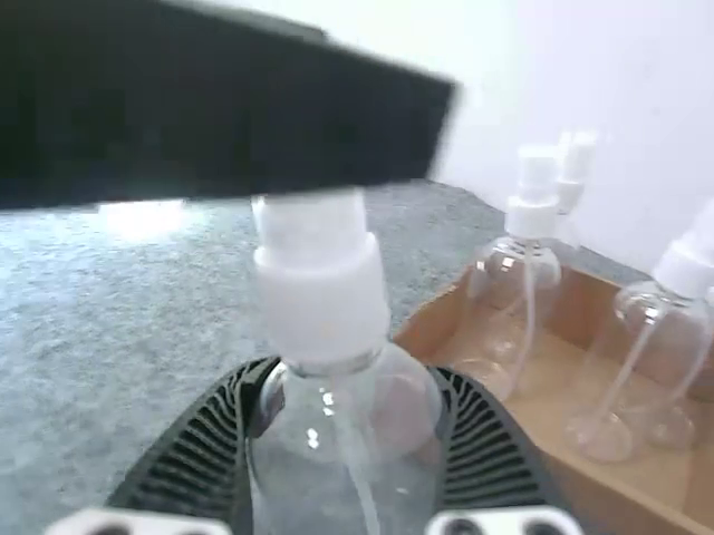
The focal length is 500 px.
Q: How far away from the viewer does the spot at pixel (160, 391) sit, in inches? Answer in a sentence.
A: Relative to the camera, the spot at pixel (160, 391) sits at a depth of 10.4 inches.
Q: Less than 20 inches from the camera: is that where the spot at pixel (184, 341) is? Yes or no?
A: Yes
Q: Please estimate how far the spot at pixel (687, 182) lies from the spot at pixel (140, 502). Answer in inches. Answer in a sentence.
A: In the real scene, the spot at pixel (687, 182) and the spot at pixel (140, 502) are separated by 19.2 inches, point to point.
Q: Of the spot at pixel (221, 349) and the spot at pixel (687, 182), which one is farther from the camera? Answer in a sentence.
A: In terms of distance to the camera, between the spot at pixel (687, 182) and the spot at pixel (221, 349) the larger belongs to the spot at pixel (687, 182).
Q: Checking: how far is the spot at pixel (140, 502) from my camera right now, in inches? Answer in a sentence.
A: The z-distance from the camera to the spot at pixel (140, 502) is 3.1 inches.
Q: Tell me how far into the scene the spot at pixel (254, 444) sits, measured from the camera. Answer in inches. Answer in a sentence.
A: The image puts the spot at pixel (254, 444) at a depth of 4.1 inches.
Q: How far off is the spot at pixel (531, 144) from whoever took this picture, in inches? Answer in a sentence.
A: The spot at pixel (531, 144) lies at roughly 20.5 inches from the camera.
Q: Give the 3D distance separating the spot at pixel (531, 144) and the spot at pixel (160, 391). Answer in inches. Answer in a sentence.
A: The distance from the spot at pixel (531, 144) to the spot at pixel (160, 391) is 16.7 inches.
